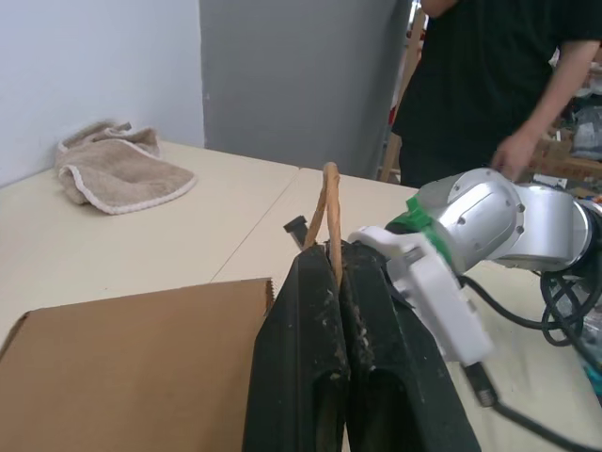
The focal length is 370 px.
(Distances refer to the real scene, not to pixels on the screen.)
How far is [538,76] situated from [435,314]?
926 millimetres

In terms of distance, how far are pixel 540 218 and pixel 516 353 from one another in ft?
0.60

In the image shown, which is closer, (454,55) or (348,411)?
(348,411)

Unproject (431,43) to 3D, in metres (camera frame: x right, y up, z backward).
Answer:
(0.308, 0.447, -0.899)

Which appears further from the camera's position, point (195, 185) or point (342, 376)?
point (195, 185)

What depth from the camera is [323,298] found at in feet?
0.22

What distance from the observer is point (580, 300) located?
288 mm

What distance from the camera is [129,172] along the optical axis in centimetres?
65.0

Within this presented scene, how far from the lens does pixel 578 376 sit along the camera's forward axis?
1.157 feet

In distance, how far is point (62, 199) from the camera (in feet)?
1.89

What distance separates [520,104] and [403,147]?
0.28m

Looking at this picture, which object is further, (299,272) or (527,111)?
(527,111)

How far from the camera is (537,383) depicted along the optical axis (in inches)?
13.47

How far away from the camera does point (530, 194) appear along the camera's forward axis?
25.5cm

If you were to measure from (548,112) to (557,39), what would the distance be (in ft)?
0.53

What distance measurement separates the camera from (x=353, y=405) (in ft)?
0.20

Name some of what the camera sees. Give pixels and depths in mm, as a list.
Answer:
- person [488, 84]: 860 mm

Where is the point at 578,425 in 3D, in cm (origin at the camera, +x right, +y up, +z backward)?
(22.7, -16.3, -30.8)
